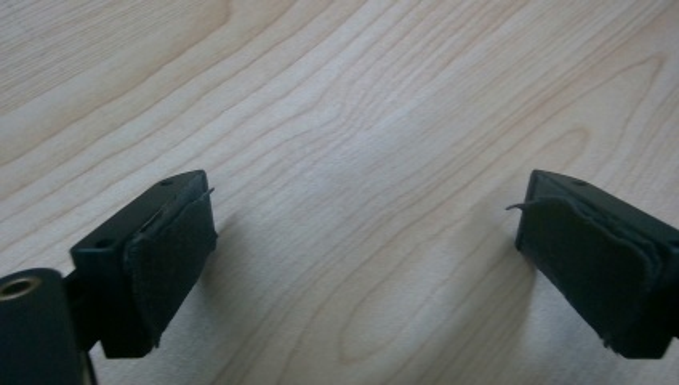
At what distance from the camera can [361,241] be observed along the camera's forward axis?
0.327ft

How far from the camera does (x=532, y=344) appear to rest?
0.294 ft

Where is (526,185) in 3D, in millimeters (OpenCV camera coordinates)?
(58, -2, 108)

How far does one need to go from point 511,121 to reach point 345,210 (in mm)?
65

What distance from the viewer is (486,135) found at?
4.50 inches

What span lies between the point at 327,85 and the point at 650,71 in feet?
0.388

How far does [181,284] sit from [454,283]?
6.9 cm

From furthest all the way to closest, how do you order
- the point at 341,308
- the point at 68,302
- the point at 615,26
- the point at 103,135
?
the point at 615,26
the point at 103,135
the point at 341,308
the point at 68,302

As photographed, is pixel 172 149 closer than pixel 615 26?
Yes

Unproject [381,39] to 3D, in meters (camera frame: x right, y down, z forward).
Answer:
(0.016, -0.057, 0.130)

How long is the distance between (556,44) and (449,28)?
0.041m

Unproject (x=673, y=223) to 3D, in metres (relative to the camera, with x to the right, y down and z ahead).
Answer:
(0.099, 0.009, 0.103)

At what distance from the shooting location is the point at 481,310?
9.3cm

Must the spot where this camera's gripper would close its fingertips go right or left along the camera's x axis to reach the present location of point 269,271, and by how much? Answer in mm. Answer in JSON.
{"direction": "left", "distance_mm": 29}

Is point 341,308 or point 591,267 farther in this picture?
point 341,308

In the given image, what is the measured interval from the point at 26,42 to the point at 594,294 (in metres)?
0.193

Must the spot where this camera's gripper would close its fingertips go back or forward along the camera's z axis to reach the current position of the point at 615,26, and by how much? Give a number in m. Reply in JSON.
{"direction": "forward", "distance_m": 0.023}

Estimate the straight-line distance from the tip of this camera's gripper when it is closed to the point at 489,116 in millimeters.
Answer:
50

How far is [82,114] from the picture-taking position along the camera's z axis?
0.116 metres

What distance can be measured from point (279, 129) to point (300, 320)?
0.195 ft

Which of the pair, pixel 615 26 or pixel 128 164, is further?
pixel 615 26

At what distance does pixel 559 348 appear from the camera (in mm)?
89

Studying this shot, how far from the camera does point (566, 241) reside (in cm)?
7.4

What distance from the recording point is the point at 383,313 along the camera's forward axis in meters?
0.092

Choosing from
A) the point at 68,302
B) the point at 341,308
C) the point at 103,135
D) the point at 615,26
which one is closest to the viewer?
the point at 68,302

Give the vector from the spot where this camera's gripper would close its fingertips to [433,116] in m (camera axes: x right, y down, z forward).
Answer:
(0.022, -0.028, 0.005)

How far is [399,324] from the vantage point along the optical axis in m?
0.091
